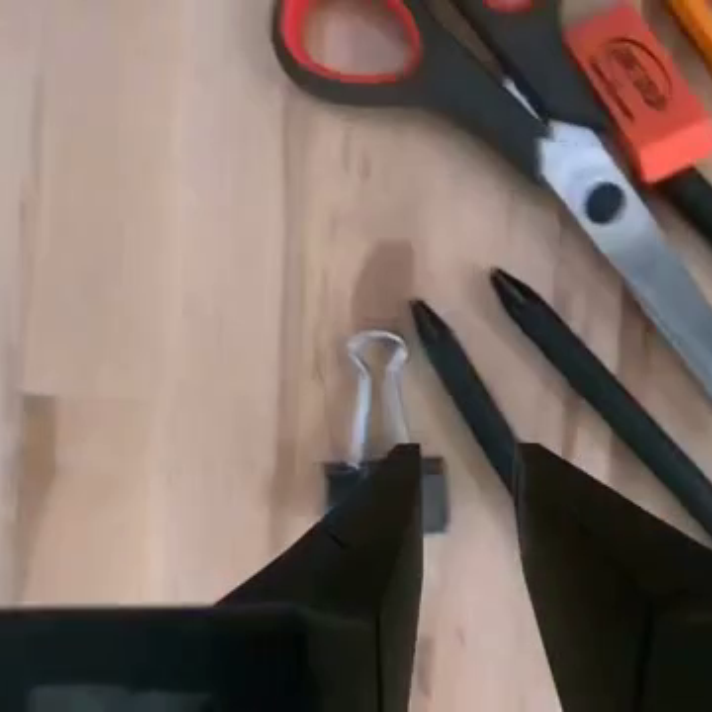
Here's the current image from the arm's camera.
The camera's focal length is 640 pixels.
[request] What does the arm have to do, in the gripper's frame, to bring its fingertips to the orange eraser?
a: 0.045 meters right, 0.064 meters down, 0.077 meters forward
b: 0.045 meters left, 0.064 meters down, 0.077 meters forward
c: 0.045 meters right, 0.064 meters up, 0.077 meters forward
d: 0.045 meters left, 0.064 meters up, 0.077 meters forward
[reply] c: 0.045 meters right, 0.064 meters up, 0.077 meters forward
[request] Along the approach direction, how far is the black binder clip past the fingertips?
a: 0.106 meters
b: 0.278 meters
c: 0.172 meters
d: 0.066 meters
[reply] d: 0.066 meters
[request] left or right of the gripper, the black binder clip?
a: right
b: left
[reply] b: left
